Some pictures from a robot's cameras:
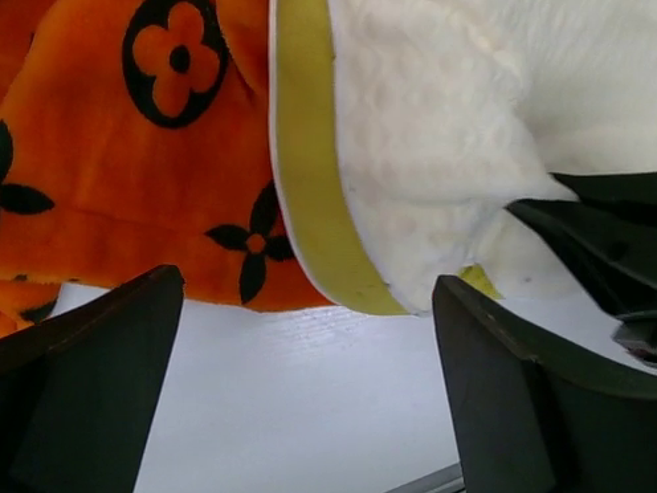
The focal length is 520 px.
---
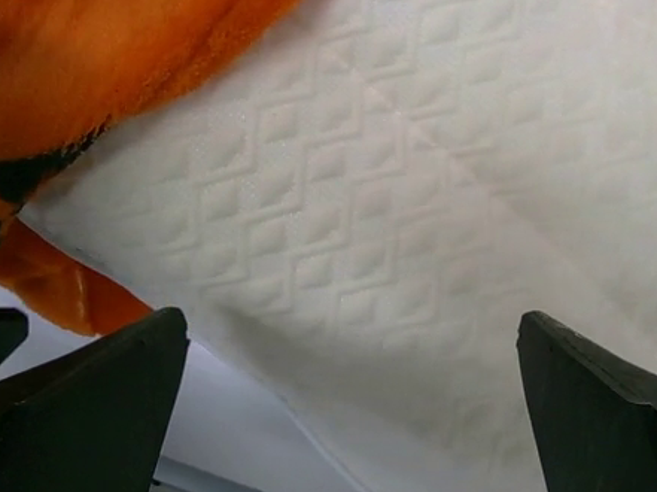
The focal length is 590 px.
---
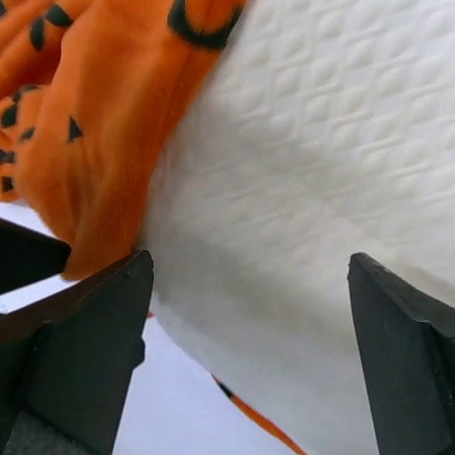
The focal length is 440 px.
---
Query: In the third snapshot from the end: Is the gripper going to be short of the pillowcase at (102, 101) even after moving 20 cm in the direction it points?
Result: no
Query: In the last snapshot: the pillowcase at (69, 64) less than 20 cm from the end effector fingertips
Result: yes
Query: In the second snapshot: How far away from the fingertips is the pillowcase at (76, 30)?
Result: 9.9 cm
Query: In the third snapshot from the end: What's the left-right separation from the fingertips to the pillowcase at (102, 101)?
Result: left by 9.2 cm
